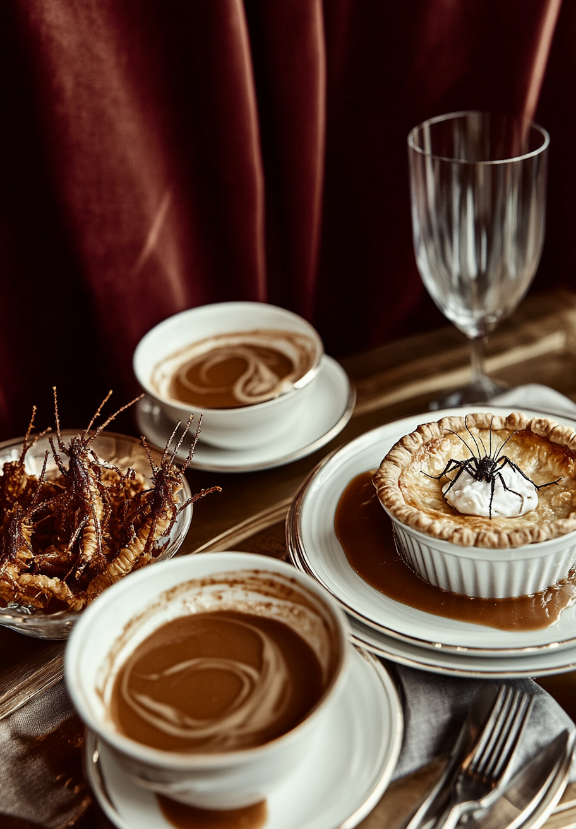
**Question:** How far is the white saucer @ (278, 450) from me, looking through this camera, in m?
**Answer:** Its depth is about 0.749 metres.

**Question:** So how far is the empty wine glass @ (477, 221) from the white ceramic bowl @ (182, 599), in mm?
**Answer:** The distance is about 345 millimetres.

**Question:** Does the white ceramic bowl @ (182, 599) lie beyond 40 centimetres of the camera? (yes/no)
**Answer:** Yes.

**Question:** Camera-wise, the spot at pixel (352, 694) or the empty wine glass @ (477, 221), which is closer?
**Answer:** Closer: the spot at pixel (352, 694)

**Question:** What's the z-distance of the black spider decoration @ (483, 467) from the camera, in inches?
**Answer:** I'd estimate 24.4 inches.

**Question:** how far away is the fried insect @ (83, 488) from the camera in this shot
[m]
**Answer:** It's about 0.639 metres away.

